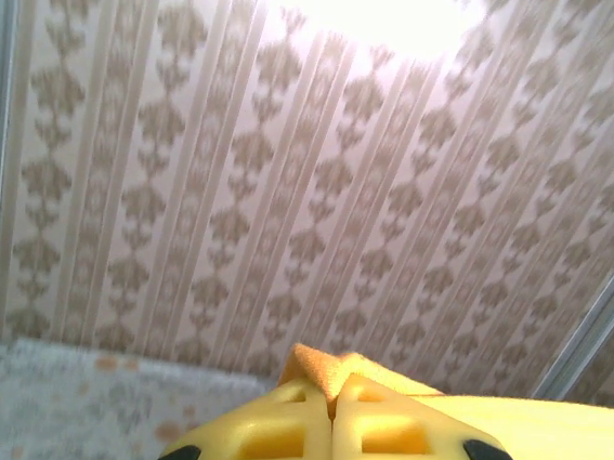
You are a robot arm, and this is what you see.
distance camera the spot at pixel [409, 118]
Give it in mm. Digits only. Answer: 697
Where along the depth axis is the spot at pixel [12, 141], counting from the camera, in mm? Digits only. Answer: 626
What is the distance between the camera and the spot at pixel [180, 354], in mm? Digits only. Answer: 813
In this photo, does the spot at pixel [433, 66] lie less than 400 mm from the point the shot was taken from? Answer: No
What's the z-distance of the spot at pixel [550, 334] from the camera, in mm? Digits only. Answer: 945
